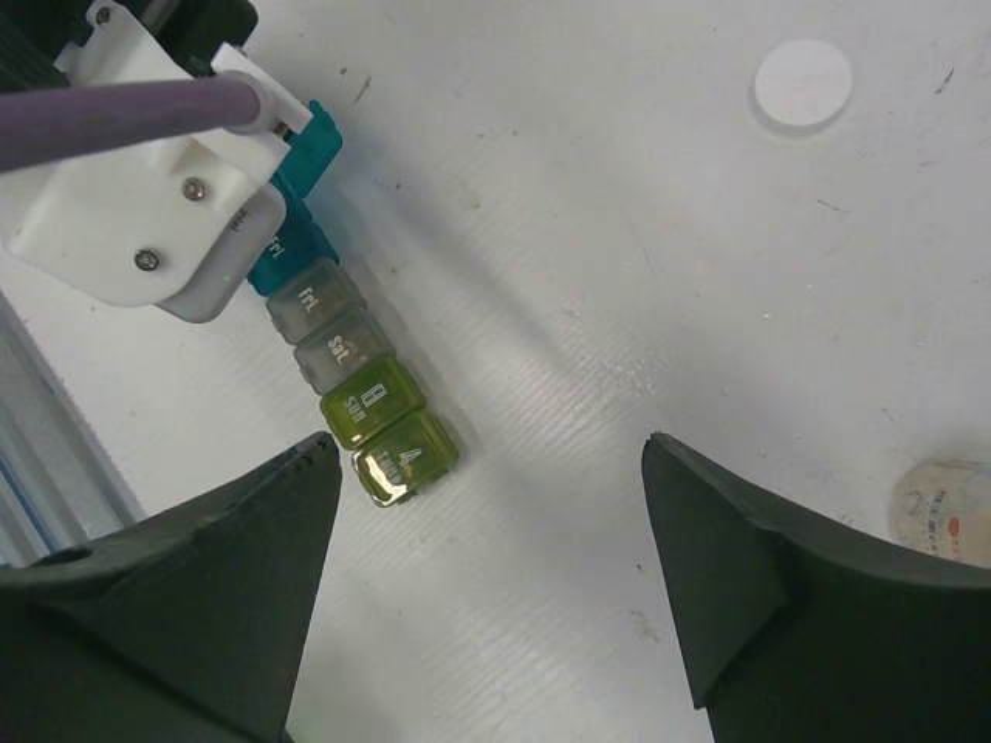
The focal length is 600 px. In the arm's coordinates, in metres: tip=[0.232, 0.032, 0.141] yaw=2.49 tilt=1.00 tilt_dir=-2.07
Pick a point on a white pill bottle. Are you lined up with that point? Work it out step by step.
White pill bottle: at (940, 503)
Spot straight below the gripper: (555, 443)
Gap right in the image ~ 0.136 m
Gap up in the image ~ -0.020 m
Image right, in the arm's axes = (cos(yaw), sin(yaw)) = (cos(2.49), sin(2.49)) = (-0.795, 0.606)
Image up, in the arm's axes = (-sin(yaw), cos(yaw)) = (-0.606, -0.795)
Move = gap right * image right + gap up * image up = 0.136 * (-0.795, 0.606) + (-0.020) * (-0.606, -0.795) = (-0.096, 0.098) m
New position = tip + move = (0.232, 0.032) + (-0.096, 0.098) = (0.136, 0.130) m
Length of the move = sqrt((-0.096)**2 + 0.098**2) = 0.137 m
Lined up (within 0.02 m)? 0.137 >= 0.02, so no
